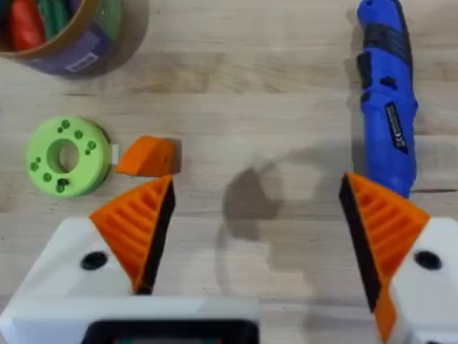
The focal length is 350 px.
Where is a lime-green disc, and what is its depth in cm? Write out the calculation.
Location: (64, 130)
Opposite edges: (27, 157), (110, 157)
Span in the image = 110 − 27 = 83 px
Physical span ≈ 9.1 cm
Distance from the camera = focal length × physical span ÷ span in the image = 350 × 9.1 ÷ 83 = 38.4 cm
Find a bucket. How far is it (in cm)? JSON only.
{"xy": [69, 56], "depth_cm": 33.3}
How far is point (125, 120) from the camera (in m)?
0.40
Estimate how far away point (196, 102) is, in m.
0.39
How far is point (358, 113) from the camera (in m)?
0.38
